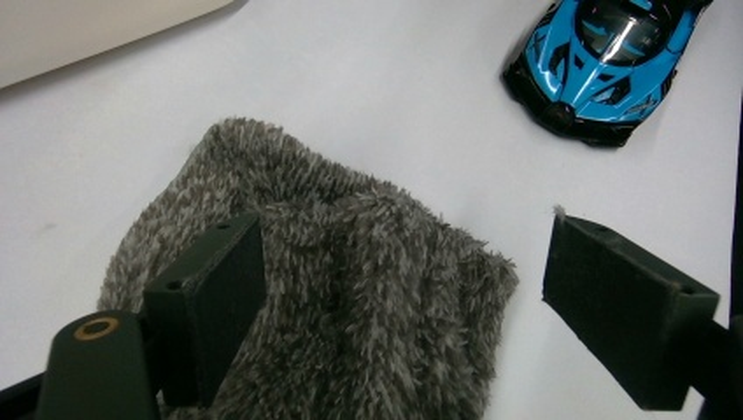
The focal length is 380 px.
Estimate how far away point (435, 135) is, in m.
0.178
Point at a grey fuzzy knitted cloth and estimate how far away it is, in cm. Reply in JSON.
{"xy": [372, 340], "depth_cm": 9.5}
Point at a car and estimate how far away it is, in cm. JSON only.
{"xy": [589, 74], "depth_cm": 17.5}
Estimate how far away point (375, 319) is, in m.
0.097
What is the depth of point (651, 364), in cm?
6.4
